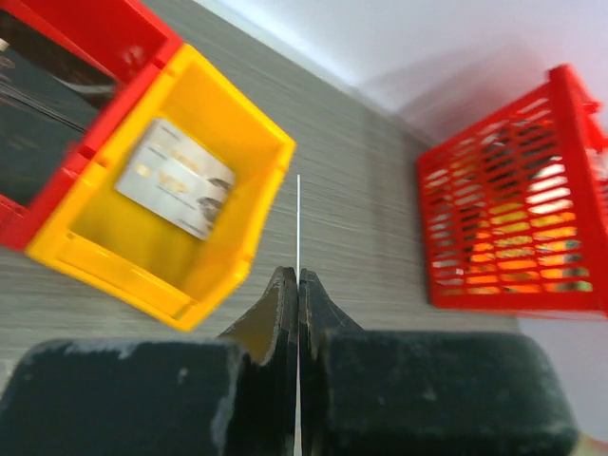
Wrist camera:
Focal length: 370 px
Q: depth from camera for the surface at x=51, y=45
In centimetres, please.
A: It's 28.2cm away.
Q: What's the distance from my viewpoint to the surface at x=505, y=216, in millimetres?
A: Around 489mm.
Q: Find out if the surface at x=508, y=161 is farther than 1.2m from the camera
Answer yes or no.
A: No
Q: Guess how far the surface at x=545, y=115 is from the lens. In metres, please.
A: It's 0.463m away.
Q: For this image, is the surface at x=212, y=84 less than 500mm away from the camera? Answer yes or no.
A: Yes
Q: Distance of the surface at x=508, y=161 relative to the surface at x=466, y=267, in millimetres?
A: About 153mm apart.
